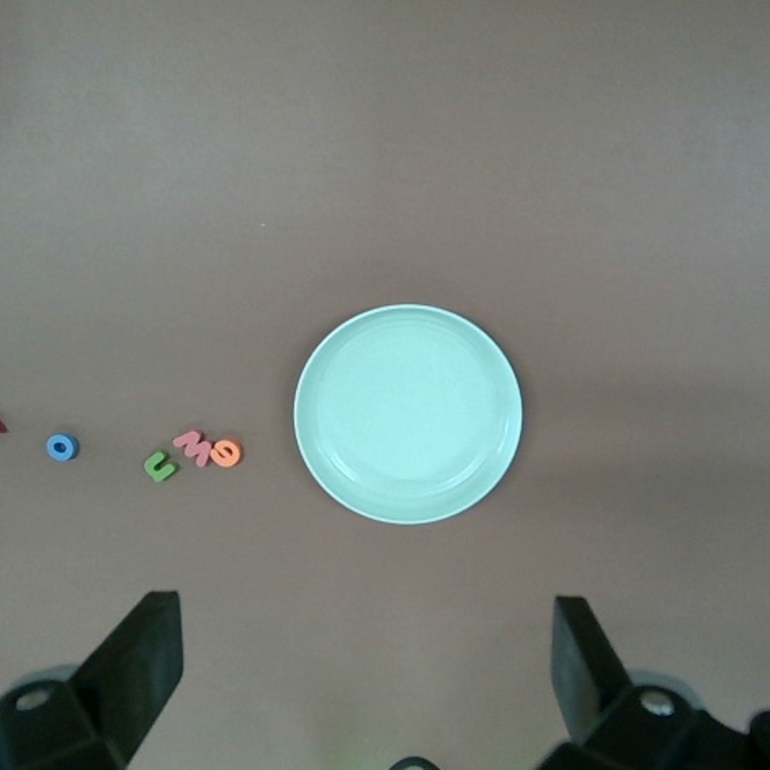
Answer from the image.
From the end effector fingertips to the plate @ (407, 402) it is 406 mm.
